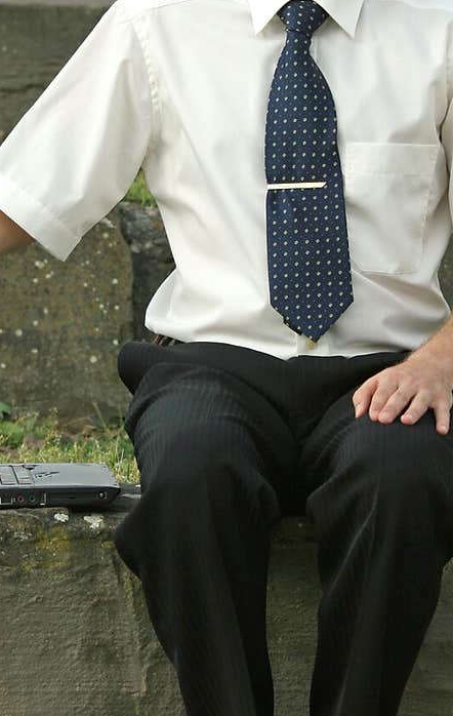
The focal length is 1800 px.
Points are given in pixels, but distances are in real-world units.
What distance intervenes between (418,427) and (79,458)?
1.21m

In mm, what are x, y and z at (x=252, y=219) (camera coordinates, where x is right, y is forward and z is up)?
(42, 2875, 222)

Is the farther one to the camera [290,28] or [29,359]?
[29,359]

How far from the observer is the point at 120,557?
2898 millimetres

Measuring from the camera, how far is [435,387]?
8.88 feet

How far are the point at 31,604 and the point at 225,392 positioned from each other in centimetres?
51

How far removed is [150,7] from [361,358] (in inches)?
26.6

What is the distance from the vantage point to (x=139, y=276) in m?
4.13

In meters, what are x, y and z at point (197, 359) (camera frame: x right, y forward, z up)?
(-0.05, 2.86, 0.00)

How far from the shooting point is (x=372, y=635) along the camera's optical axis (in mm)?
2606

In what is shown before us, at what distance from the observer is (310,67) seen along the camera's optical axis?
2.88m

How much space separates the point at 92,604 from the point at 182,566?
39cm

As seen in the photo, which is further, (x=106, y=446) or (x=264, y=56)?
(x=106, y=446)

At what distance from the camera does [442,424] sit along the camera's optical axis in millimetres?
2680

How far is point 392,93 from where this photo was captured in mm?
2896

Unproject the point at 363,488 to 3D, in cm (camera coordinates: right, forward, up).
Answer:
(20, 259, -19)

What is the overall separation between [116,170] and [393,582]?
86 centimetres

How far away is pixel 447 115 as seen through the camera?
2.92 m

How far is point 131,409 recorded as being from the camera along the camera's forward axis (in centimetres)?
287

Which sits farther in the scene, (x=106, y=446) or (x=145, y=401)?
(x=106, y=446)

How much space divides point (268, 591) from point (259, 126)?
76cm
